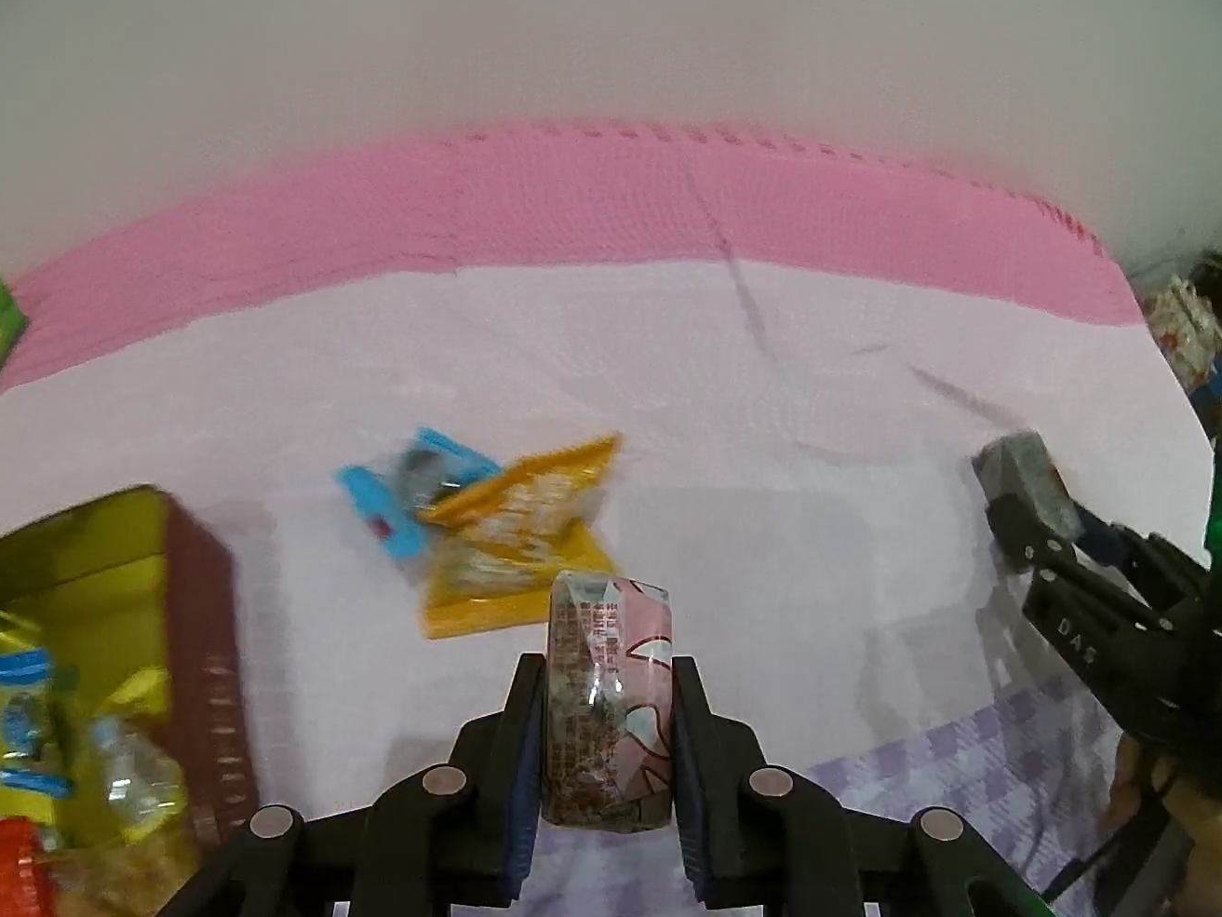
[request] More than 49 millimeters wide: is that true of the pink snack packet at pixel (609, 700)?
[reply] Nope
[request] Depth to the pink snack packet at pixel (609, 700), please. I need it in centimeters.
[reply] 10.3 centimeters
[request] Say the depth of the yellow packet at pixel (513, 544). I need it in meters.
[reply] 0.186 meters
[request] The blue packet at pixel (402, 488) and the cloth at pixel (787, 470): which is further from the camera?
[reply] The cloth
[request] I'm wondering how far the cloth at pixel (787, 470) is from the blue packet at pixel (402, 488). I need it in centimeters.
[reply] 15.7 centimeters
